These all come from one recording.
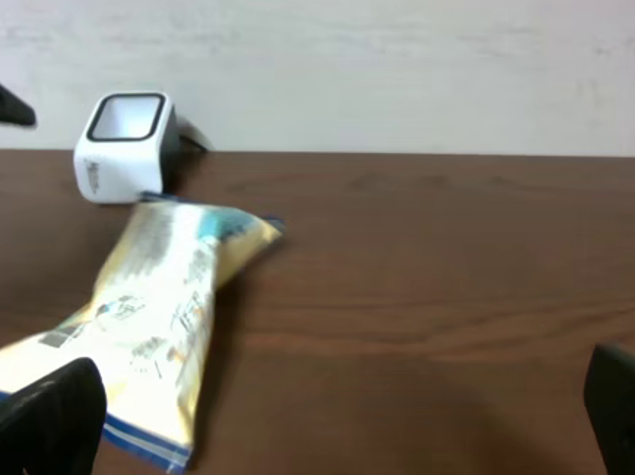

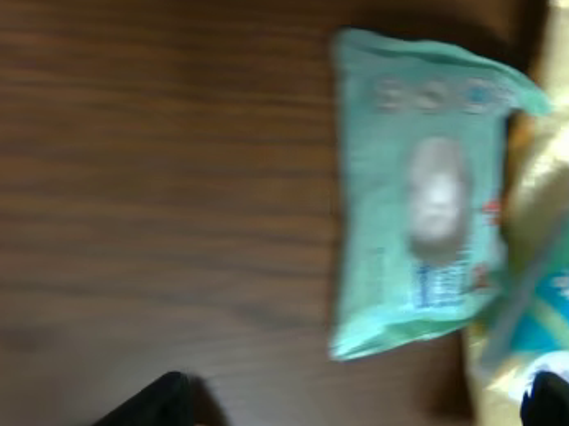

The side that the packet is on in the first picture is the left.
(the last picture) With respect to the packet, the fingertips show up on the left side of the frame.
